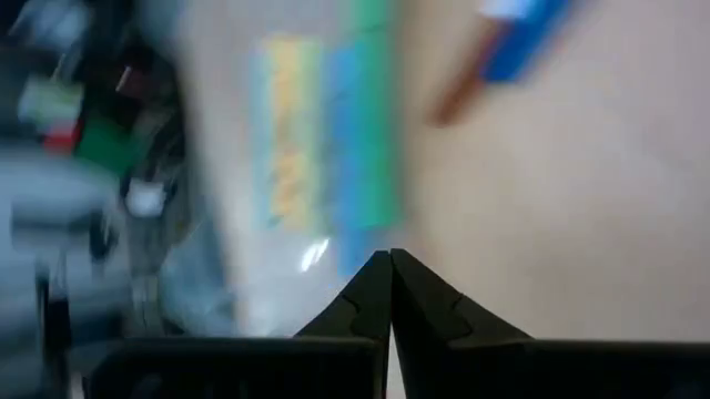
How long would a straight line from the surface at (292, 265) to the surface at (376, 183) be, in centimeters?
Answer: 11.2
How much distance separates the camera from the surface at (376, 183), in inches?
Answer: 7.0
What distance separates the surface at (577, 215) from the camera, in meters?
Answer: 0.122
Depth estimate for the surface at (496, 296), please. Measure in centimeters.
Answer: 14.4
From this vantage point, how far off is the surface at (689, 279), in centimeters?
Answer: 10.1
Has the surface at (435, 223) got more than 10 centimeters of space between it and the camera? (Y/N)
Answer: Y
